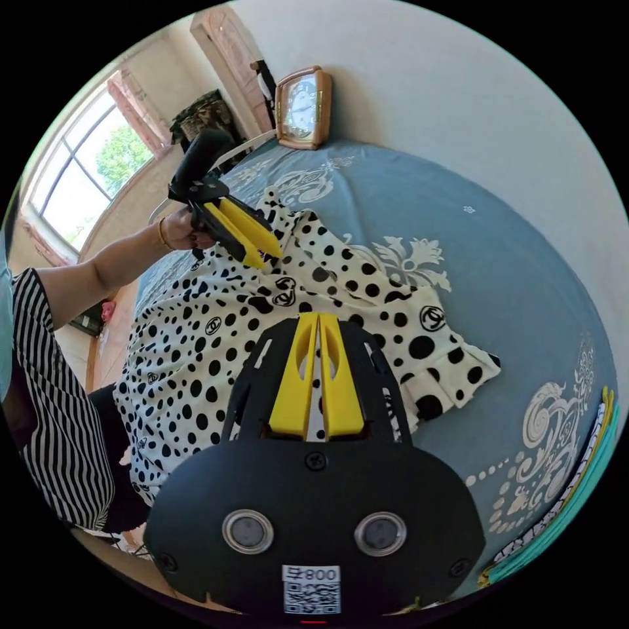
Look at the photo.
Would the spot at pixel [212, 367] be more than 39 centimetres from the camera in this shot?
No
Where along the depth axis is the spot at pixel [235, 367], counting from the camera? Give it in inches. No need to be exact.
8 inches
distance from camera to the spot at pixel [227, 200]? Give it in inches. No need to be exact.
7 inches
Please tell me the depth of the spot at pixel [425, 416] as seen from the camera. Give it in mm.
130 millimetres
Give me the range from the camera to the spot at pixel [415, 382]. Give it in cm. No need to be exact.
14 centimetres
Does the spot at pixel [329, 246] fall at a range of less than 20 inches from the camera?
Yes
